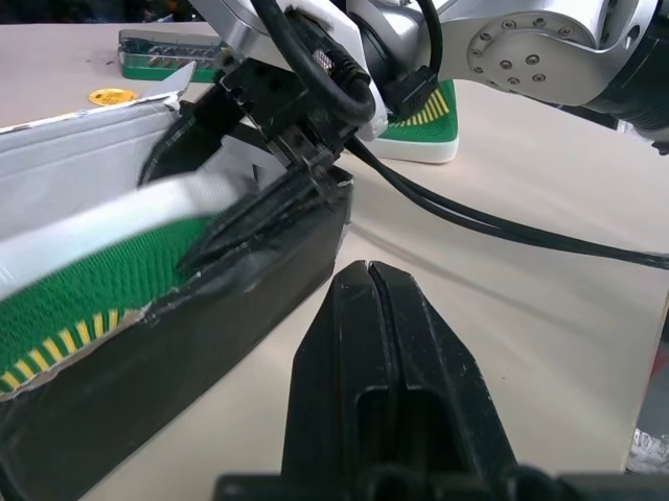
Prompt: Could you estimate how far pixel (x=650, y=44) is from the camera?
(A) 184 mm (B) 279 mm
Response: A

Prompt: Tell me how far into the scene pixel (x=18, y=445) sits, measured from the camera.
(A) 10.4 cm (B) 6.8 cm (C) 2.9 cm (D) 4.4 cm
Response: A

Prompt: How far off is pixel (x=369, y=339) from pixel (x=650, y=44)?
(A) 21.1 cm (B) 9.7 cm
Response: A

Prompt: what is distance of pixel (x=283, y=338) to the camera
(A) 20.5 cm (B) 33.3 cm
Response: A

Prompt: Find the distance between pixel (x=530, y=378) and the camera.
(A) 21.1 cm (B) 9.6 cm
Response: A

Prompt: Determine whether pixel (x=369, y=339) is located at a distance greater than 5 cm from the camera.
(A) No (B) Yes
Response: B

